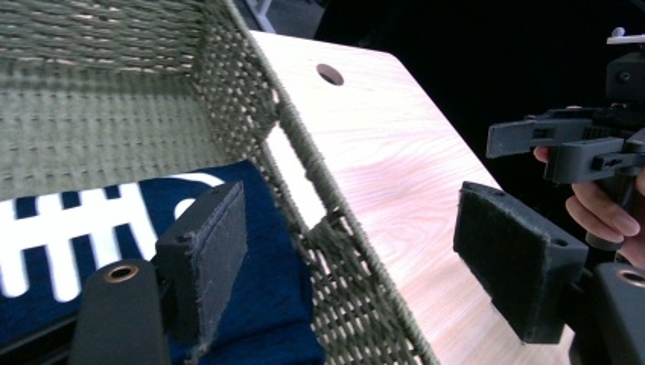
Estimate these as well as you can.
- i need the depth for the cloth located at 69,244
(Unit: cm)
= 17
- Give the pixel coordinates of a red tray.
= Can't see any red tray.
